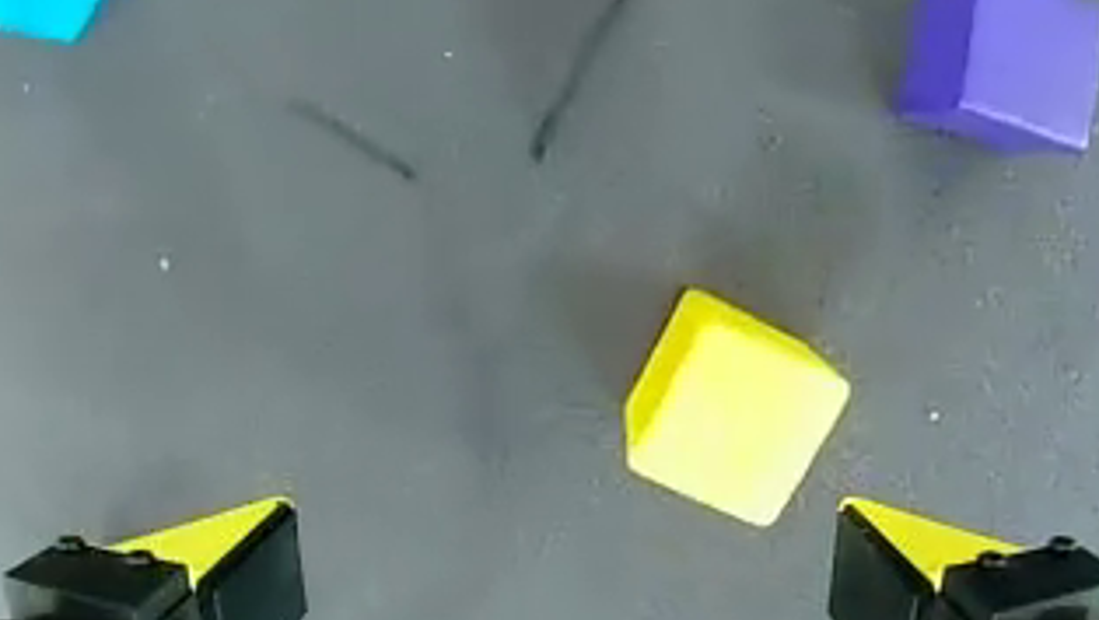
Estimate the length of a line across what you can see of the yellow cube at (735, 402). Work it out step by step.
Physical size ≈ 3.2 cm
Opposite edges: (687, 496), (773, 331)
Size in the image = √((773 − 687)² + (496 − 331)²) = 186 px
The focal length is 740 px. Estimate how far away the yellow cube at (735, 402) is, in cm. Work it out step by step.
Depth = focal length × physical size / size in the image = 740 × 3.2 / 186 = 12.7 cm
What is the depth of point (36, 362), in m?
0.156
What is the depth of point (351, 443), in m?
0.156
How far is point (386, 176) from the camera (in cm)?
14.9
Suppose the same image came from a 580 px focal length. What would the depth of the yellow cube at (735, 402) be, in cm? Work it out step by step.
Depth = focal length × physical size / size in the image = 580 × 3.2 / 186 = 10.0 cm
